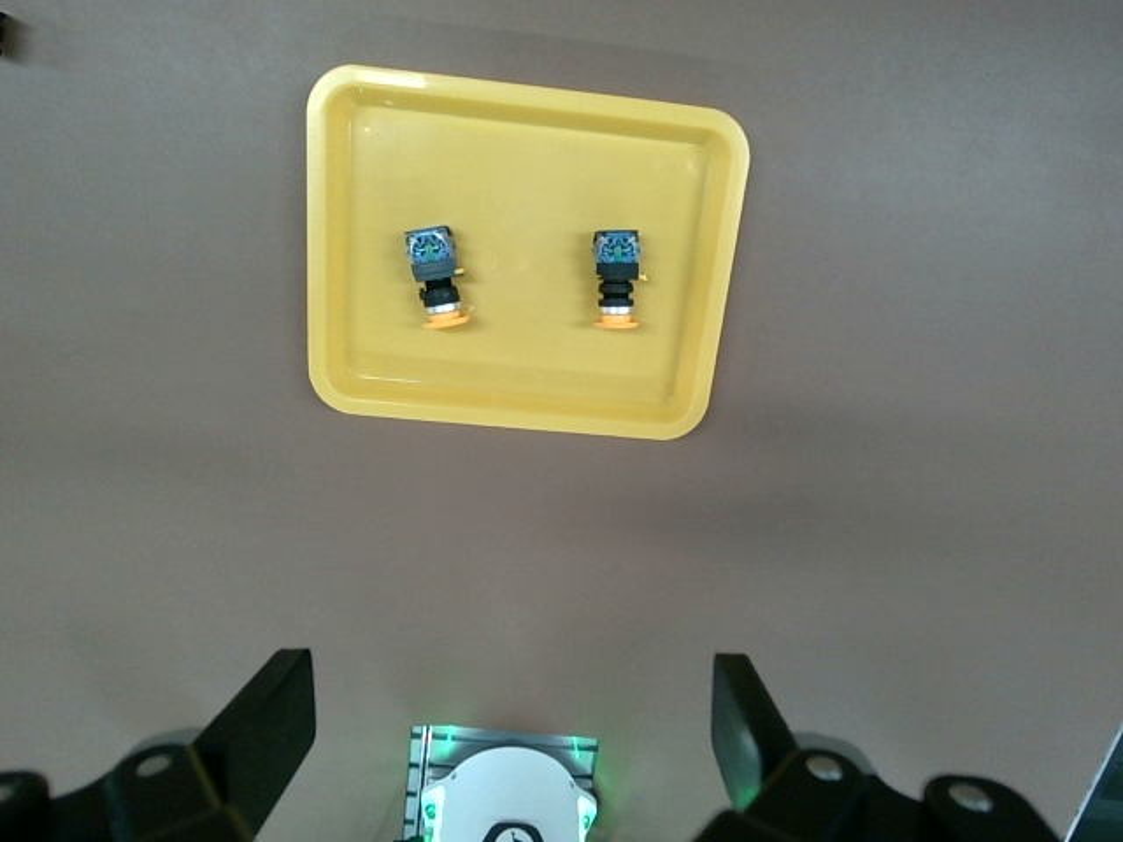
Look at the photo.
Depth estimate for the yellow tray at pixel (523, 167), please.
I'd estimate 54.0 cm.
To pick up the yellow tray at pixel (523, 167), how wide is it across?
The yellow tray at pixel (523, 167): about 33.2 cm.
